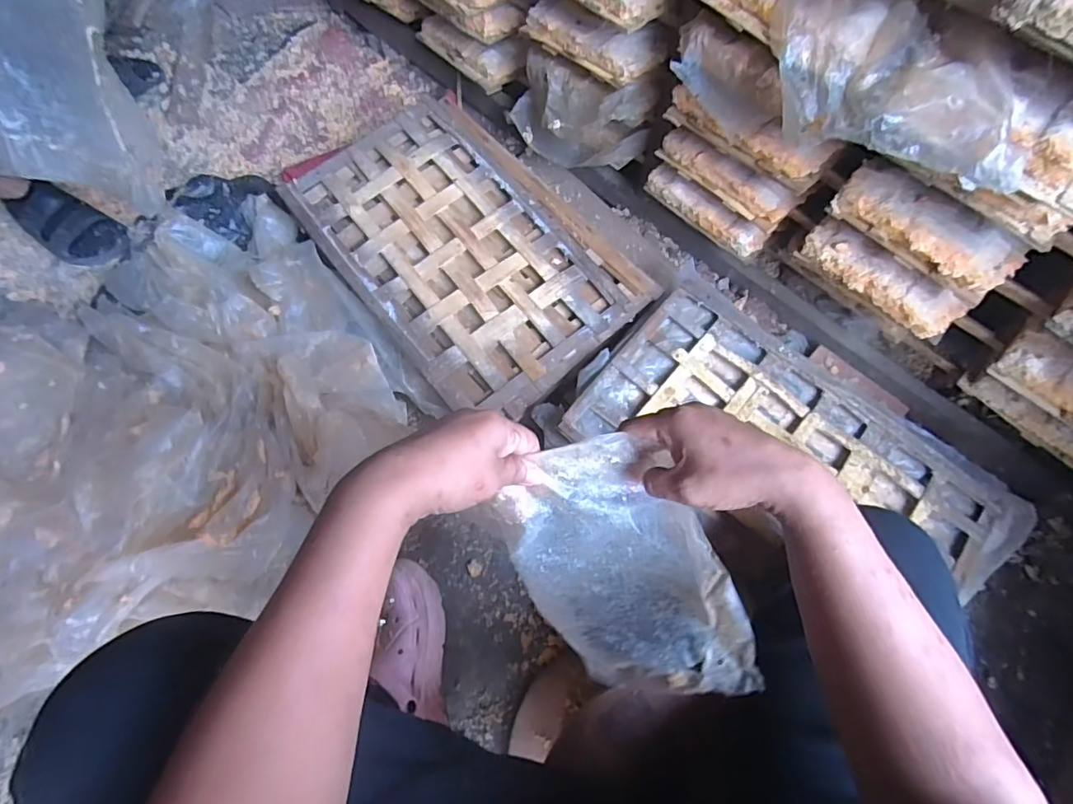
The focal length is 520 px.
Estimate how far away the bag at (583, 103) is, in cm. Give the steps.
Endpoints: (509, 113), (647, 143)
Real size ~ 24.4 cm
Size in pixels = sqrt((647 - 509)**2 + (143 - 113)**2) = 141 px
Distance = focal length * real size / size in pixels = 520 * 24.4 / 141 = 90.0 cm
